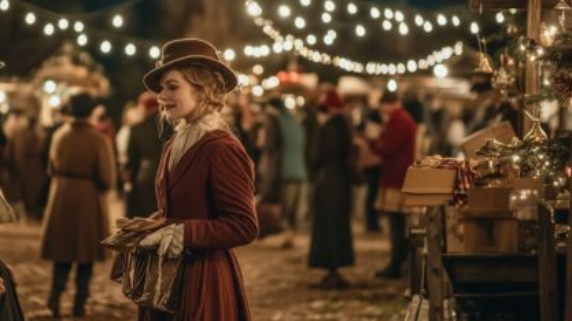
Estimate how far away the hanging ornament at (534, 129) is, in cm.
671.1
